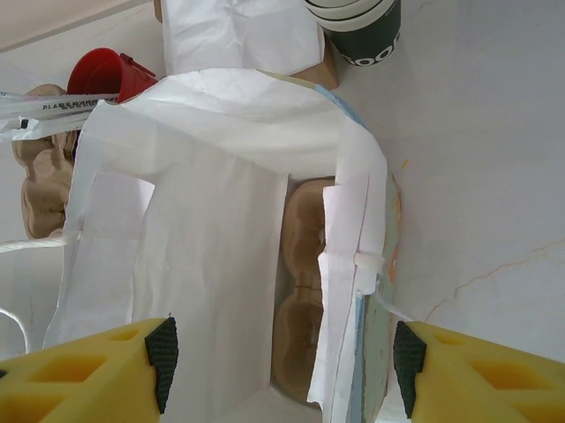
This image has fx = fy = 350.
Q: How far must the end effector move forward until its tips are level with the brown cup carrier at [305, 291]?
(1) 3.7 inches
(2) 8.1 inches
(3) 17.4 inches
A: 2
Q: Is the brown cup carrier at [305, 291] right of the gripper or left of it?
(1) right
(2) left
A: 1
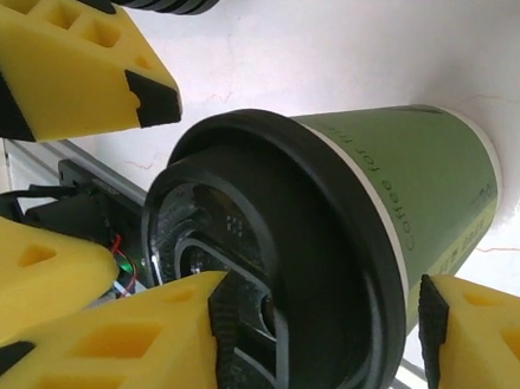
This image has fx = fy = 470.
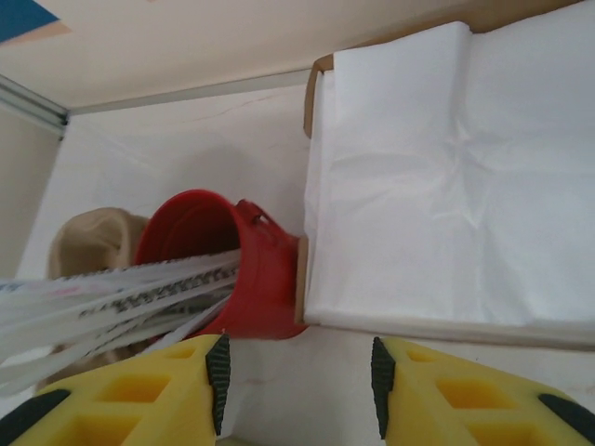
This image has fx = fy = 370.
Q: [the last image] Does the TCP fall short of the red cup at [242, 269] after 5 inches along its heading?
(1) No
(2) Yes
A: 1
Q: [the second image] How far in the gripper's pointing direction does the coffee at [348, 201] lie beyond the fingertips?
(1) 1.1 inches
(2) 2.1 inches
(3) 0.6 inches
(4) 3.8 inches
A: 3
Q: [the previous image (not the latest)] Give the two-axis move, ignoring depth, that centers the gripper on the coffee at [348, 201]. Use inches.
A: Right by 0.2 inches, then up by 0.5 inches
